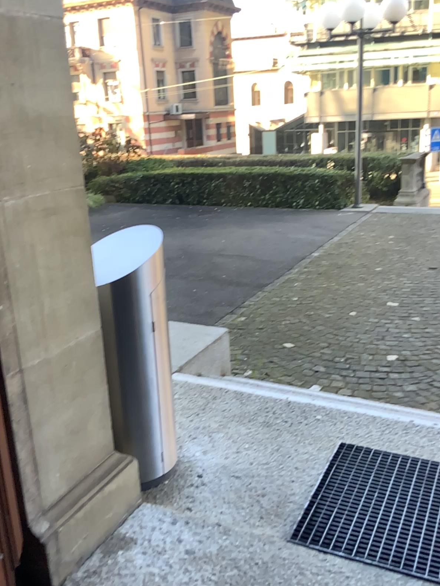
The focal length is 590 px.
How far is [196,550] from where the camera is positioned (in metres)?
2.12

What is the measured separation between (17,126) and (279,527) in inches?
65.2

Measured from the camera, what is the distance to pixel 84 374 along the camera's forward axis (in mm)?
2145

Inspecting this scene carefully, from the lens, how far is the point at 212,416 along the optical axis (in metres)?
3.05

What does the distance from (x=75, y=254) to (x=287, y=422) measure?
58.4 inches

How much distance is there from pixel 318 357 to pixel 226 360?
0.75m

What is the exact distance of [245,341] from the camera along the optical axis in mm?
5007

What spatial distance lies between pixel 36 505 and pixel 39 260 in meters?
0.78

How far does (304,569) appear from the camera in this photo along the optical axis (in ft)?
6.55

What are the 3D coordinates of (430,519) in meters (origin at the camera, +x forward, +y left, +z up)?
(2.19, -0.78, -0.84)

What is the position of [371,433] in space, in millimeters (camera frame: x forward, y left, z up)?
(2839, -727, -673)

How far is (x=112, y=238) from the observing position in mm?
2551

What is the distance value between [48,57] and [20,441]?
1.19m

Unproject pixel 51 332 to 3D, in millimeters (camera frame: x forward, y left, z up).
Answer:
(1936, 547, -129)

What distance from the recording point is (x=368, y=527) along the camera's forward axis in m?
2.17

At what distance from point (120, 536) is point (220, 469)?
1.85 ft

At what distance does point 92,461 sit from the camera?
7.35 feet

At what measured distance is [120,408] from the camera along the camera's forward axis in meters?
2.37
